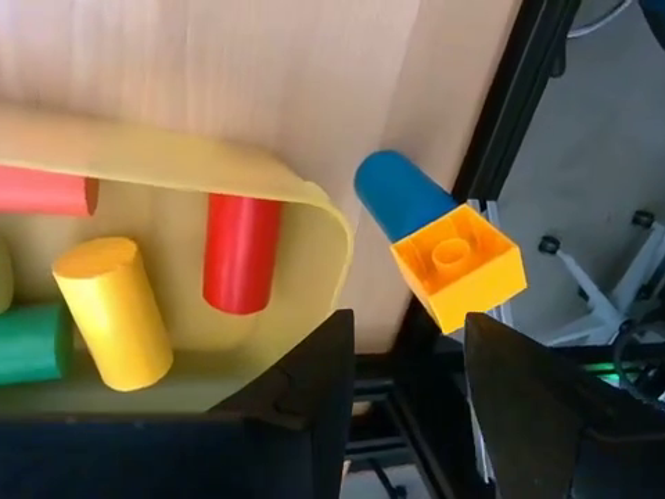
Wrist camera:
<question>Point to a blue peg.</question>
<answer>[403, 194]</answer>
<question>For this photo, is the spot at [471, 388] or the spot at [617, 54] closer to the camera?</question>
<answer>The spot at [471, 388]</answer>
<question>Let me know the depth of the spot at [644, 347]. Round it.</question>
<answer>0.34m</answer>
